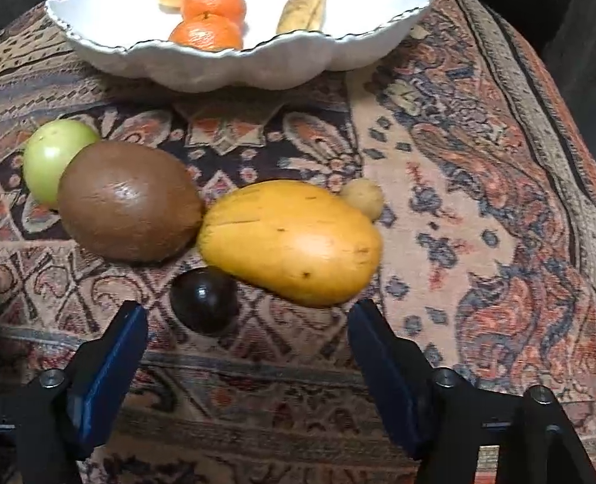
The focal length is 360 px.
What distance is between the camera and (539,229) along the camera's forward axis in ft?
0.566

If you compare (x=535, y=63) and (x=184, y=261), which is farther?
(x=535, y=63)

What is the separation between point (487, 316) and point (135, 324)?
0.150m

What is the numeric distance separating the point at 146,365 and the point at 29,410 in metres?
0.080

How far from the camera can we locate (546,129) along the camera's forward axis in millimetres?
212

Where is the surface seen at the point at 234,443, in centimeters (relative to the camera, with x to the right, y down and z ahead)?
(-2.2, 8.0, 12.5)

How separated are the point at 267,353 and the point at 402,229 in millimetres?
87

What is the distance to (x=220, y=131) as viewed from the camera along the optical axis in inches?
7.68

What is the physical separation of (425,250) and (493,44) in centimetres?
23.1

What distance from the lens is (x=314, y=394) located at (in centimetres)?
13.6

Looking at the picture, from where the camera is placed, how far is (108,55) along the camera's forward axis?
0.147 meters

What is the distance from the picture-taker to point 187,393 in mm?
132

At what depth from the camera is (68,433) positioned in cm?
5.8

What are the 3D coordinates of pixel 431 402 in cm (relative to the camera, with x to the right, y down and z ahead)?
(3.1, 3.6, 7.2)

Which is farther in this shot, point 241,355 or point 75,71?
point 75,71

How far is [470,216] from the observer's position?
0.177 m

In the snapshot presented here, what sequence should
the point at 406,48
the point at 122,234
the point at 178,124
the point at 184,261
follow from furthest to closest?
the point at 406,48, the point at 178,124, the point at 184,261, the point at 122,234
